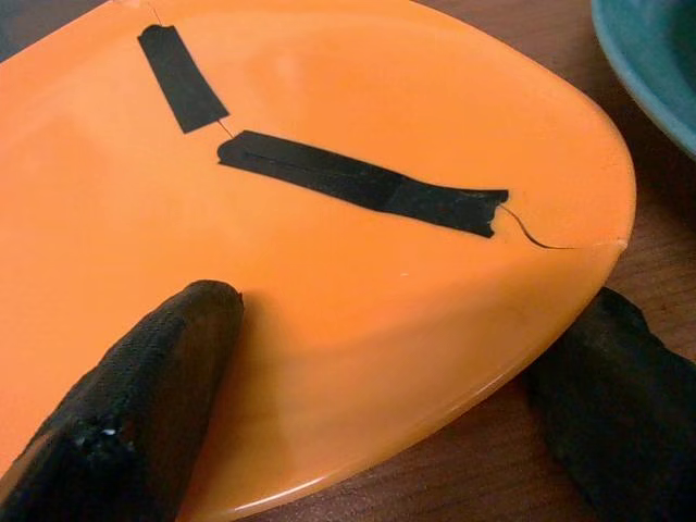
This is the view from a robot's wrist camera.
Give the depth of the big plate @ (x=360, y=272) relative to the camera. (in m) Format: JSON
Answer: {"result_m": 0.104}
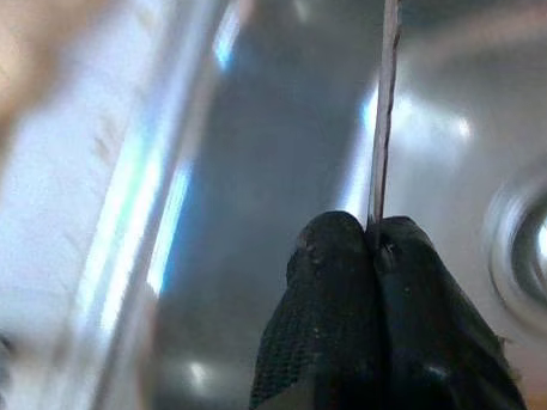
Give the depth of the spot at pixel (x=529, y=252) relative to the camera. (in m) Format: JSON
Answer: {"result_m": 0.280}
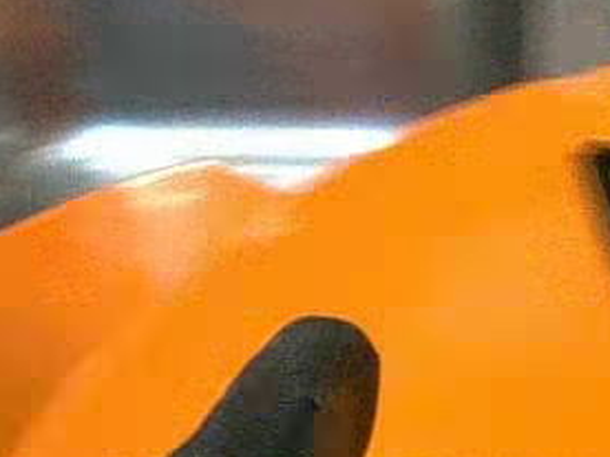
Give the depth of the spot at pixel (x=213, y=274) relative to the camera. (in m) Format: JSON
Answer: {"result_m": 0.192}
